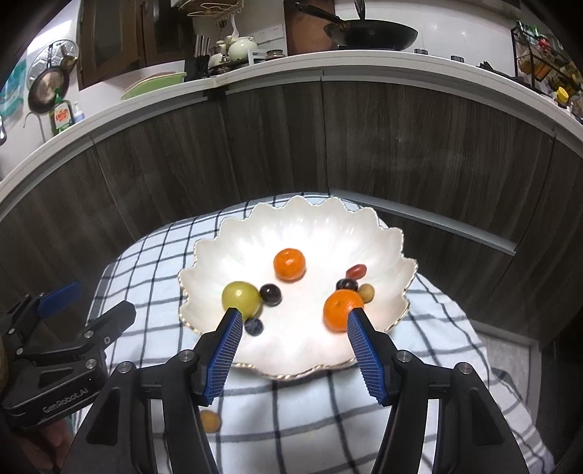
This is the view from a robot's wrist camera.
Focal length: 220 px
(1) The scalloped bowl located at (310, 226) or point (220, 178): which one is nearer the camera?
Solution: scalloped bowl located at (310, 226)
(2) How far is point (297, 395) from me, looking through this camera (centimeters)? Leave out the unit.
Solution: 19.6
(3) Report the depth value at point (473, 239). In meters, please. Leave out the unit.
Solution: 0.452
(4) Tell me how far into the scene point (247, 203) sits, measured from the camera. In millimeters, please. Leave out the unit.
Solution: 495
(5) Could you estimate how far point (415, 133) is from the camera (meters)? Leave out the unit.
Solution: 0.400
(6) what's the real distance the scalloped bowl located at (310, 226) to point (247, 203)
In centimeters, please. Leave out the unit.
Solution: 20.1
